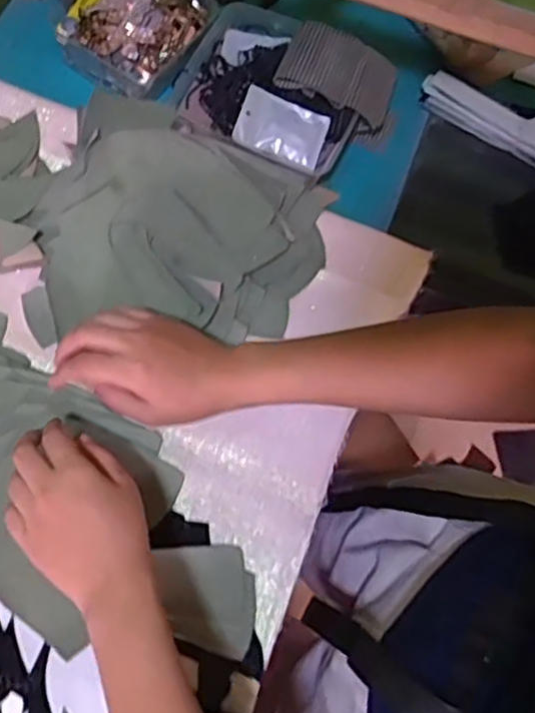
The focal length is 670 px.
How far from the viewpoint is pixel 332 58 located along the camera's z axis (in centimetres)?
74.1

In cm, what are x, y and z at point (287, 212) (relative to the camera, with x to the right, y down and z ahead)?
(1.4, -12.7, 57.8)

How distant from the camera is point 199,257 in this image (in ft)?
1.845

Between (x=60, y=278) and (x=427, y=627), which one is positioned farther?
(x=60, y=278)

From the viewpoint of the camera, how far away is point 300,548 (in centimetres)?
56.0

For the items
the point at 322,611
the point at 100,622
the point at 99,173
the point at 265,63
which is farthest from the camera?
the point at 265,63

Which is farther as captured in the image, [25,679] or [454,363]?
[25,679]

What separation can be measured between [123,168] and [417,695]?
0.401m

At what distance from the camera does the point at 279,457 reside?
22.86 inches

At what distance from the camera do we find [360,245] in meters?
0.624

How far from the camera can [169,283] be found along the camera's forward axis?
1.799 ft

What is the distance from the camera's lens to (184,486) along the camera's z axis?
1.824 ft

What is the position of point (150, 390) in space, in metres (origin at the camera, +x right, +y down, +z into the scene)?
(-0.082, 0.020, 0.461)

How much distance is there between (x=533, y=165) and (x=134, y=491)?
2.091 feet

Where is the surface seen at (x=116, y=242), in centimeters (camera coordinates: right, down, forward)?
(-12.6, -9.6, 53.8)

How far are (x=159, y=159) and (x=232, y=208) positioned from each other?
0.076 meters

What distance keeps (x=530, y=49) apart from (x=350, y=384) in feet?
1.156

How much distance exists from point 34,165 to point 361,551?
452mm

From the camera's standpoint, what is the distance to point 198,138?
0.543m

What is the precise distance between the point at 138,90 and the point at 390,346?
1.543ft

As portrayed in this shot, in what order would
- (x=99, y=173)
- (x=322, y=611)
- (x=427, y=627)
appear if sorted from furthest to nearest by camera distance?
(x=322, y=611) > (x=99, y=173) > (x=427, y=627)

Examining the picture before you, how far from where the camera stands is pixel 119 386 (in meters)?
0.458
